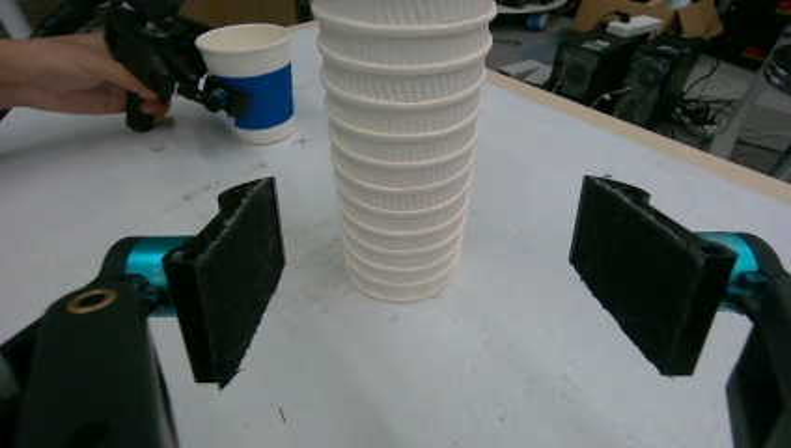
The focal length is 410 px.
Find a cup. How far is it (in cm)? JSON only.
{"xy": [245, 51], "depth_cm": 33.7}
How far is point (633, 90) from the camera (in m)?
1.517
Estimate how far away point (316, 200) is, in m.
0.329
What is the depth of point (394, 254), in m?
0.225
